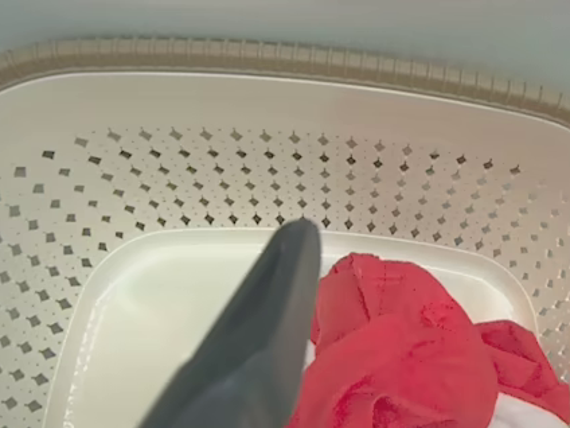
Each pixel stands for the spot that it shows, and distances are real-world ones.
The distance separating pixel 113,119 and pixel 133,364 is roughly 11 centimeters.
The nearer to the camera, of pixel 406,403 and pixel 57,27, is pixel 406,403.
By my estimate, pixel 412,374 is 19 centimeters from the camera.
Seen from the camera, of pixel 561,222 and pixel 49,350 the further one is pixel 49,350.
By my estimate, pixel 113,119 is 26 centimeters from the camera.
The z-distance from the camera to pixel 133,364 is 31 centimeters.
